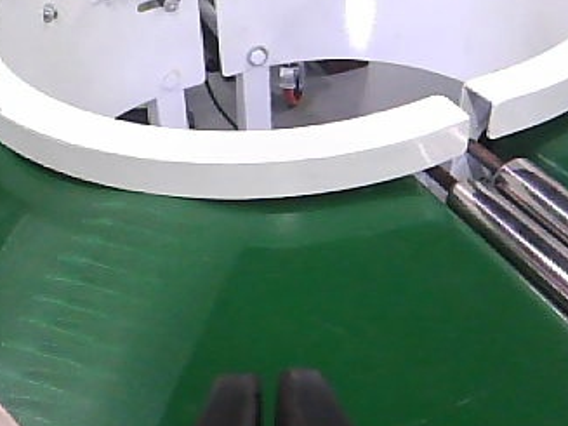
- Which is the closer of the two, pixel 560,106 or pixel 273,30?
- pixel 560,106
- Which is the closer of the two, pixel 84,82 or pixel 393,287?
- pixel 393,287
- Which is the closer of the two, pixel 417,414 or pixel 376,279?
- pixel 417,414
